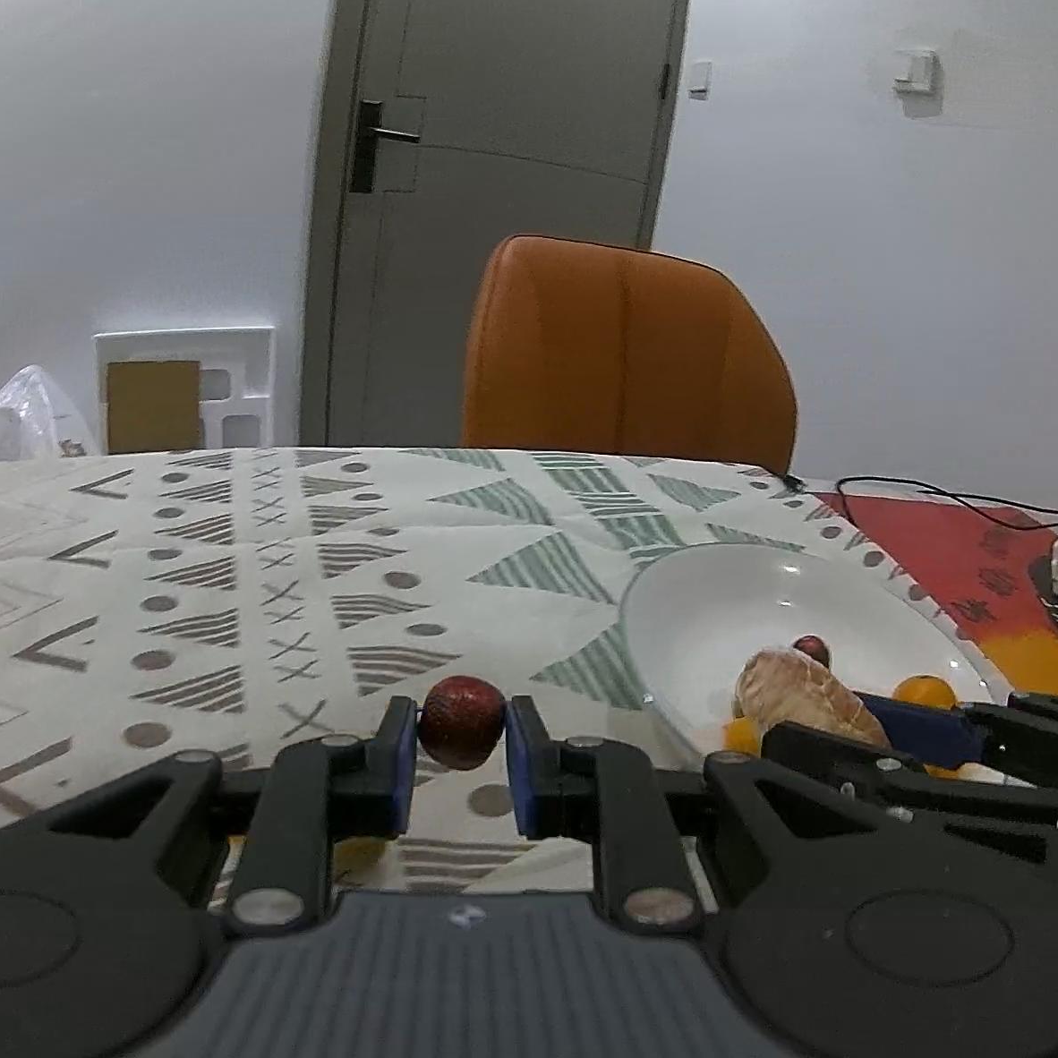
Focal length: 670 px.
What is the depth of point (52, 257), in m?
1.258
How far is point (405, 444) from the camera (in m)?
1.735
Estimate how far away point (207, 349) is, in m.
1.465
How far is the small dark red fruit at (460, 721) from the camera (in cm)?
15.8
